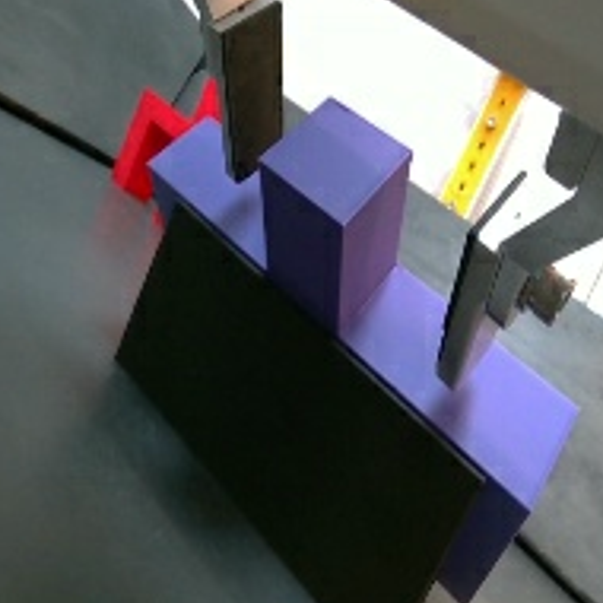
depth diff the surface at (90, 58) - the surface at (541, 347) (inches) = 2.4
camera-to-surface at (404, 223) distance (inches) = 19.0
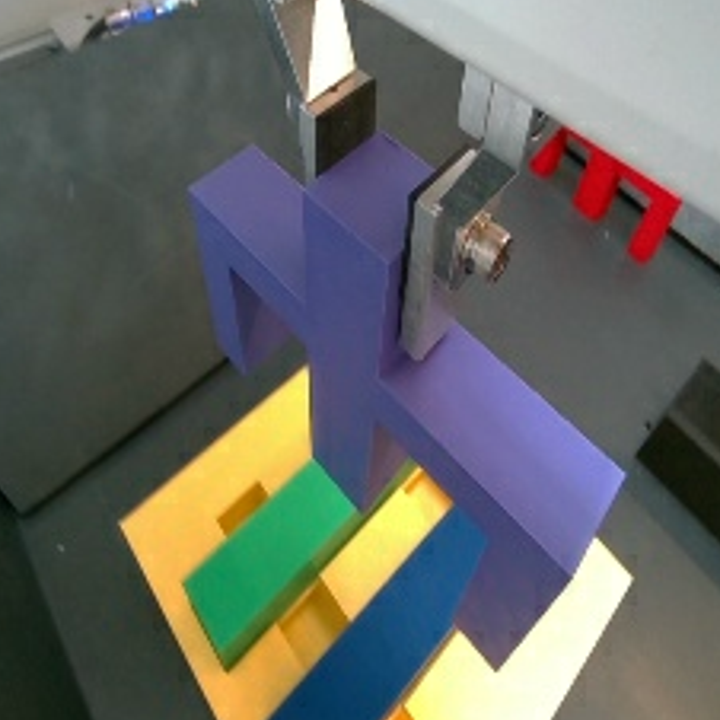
camera-to-surface at (71, 192) distance (inches) = 14.1
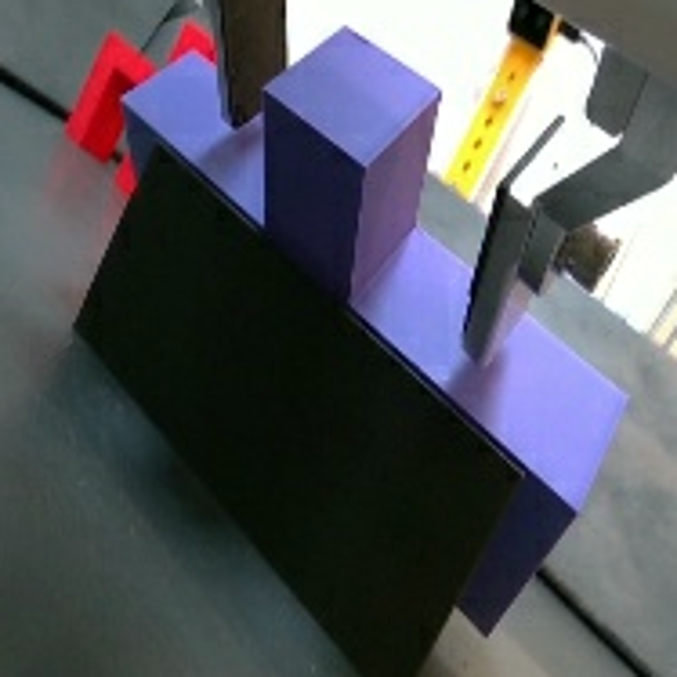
camera-to-surface at (595, 418) distance (inches) = 5.2
